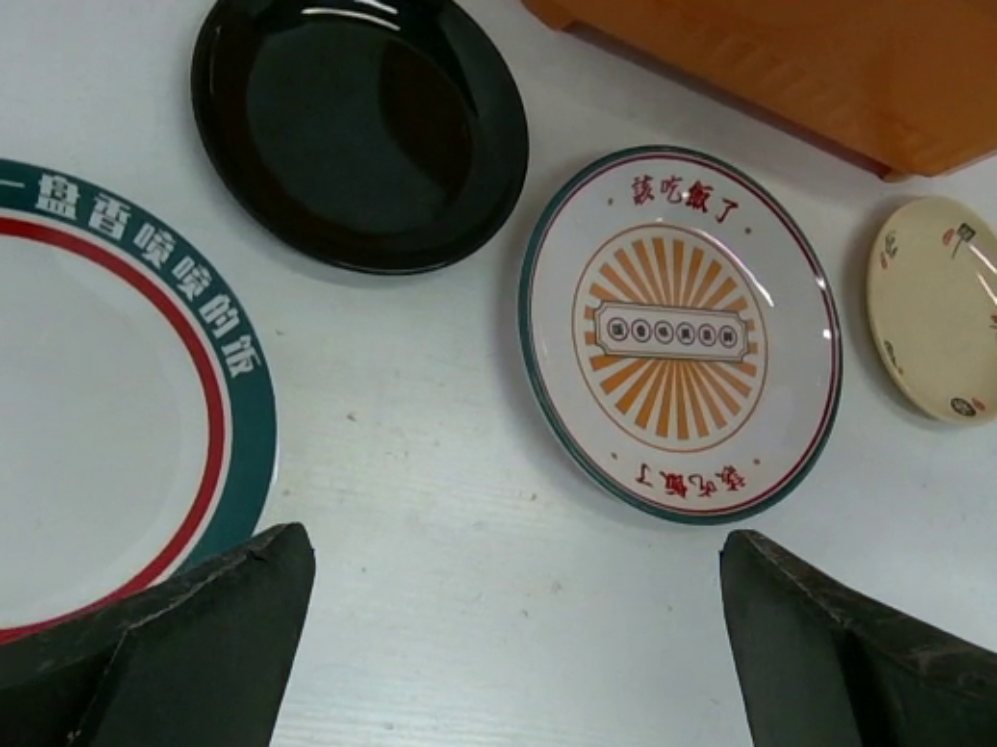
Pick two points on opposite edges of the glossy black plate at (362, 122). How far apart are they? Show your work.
Real span ≈ 14.8 cm
Opposite edges: (201, 132), (526, 132)
Apparent span = 526 - 201 = 325 px
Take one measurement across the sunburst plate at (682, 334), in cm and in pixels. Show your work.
Real span ≈ 19.9 cm
Opposite edges: (680, 149), (680, 520)
Apparent span = 520 - 149 = 371 px
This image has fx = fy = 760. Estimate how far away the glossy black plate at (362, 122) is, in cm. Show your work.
Distance = focal length × real span / apparent span = 760 × 14.8 / 325 = 34.6 cm
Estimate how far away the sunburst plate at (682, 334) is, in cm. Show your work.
Distance = focal length × real span / apparent span = 760 × 19.9 / 371 = 40.8 cm
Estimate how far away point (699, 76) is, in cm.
41.8
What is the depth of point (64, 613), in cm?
27.8
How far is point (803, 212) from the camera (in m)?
0.461
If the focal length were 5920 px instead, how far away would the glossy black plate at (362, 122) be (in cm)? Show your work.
Distance = focal length × real span / apparent span = 5920 × 14.8 / 325 = 269.6 cm
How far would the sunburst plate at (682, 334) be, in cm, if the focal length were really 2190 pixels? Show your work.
Distance = focal length × real span / apparent span = 2190 × 19.9 / 371 = 117.5 cm
